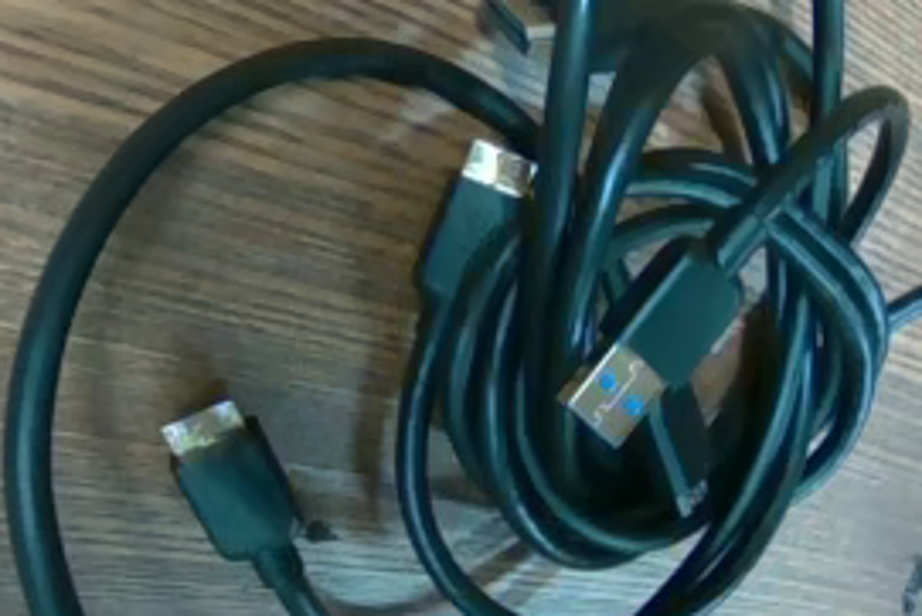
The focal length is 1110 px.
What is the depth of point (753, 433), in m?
0.22
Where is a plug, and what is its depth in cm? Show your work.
Pixel: (229, 471)
Edge pixels: (199, 413), (268, 550)
Span in pixels = sqrt((268 - 199)**2 + (550 - 413)**2) = 153 px
Real span ~ 2.5 cm
Depth = focal length * real span / span in pixels = 1110 * 2.5 / 153 = 18.1 cm
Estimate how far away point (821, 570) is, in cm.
28.3
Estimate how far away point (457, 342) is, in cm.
18.0
